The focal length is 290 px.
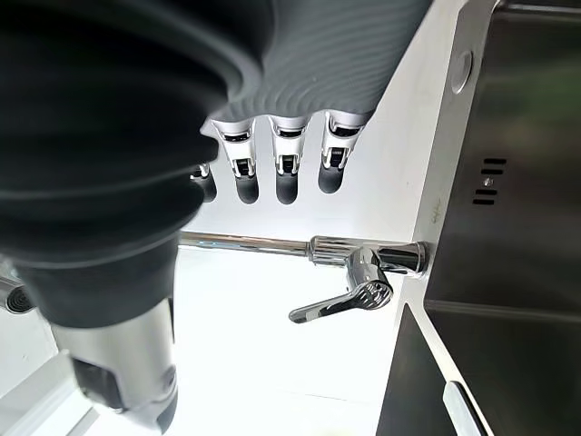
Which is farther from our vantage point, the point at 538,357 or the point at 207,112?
the point at 538,357

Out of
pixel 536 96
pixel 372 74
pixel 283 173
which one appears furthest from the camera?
pixel 536 96

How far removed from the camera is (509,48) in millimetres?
239

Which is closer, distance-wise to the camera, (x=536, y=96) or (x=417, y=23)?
(x=417, y=23)

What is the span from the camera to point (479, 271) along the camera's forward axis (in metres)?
0.322

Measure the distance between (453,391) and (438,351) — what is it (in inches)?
1.73

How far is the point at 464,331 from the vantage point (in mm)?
323

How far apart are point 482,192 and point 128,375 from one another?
0.336 m

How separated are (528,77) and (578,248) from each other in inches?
7.08

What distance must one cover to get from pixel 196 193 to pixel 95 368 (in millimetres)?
45

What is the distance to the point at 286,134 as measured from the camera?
14.0cm

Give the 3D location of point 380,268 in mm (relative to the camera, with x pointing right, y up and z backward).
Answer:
(124, -44, -342)

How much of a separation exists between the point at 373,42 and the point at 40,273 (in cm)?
8.4

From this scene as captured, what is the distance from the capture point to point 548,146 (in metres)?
0.260

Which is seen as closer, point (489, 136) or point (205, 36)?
point (205, 36)

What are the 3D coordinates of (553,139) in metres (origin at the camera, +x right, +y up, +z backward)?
(0.250, 0.083, -0.257)

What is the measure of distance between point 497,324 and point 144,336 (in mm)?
398

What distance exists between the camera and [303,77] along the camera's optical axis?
7.6 centimetres

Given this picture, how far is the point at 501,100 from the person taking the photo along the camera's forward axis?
25.6cm

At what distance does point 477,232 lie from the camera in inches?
12.05

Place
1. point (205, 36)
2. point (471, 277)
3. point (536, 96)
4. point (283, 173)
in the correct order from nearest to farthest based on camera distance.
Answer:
point (205, 36) → point (283, 173) → point (536, 96) → point (471, 277)

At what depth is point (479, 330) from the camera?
0.325 m

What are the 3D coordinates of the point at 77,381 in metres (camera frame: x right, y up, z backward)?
(-0.048, -0.036, -0.069)
